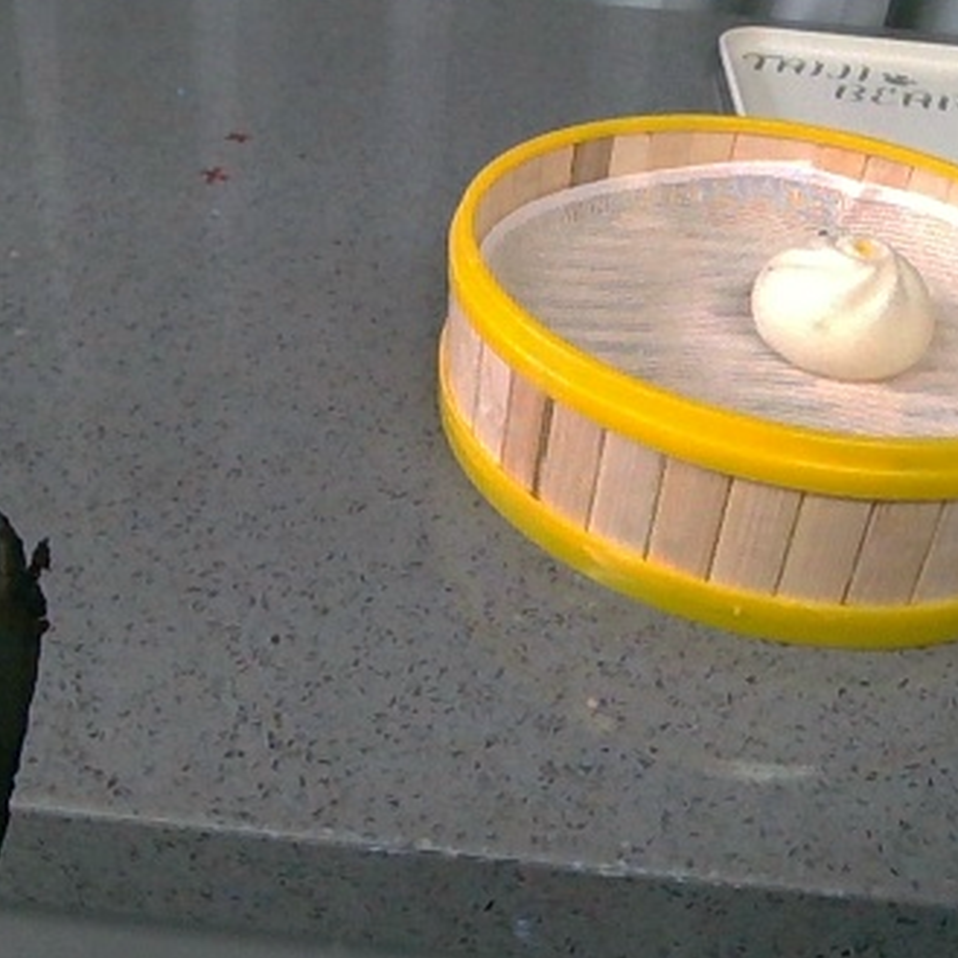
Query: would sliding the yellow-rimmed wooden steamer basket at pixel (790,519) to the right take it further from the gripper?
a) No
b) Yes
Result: b)
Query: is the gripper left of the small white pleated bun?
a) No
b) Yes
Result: b)
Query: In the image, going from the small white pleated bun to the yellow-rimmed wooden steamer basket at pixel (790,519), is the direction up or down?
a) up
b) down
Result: b)
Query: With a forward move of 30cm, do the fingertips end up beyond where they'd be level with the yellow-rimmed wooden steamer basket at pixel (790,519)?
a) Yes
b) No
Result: a)
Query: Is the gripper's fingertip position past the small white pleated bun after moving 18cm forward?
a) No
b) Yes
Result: a)
